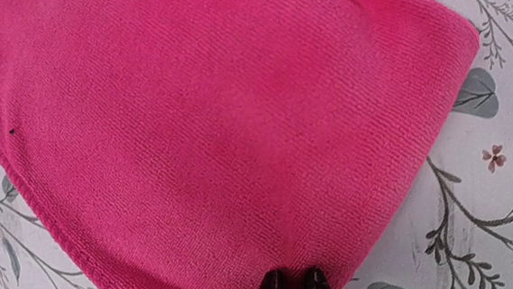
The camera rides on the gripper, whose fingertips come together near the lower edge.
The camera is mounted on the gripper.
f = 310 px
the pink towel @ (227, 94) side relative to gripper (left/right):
left
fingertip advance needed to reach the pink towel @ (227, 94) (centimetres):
3
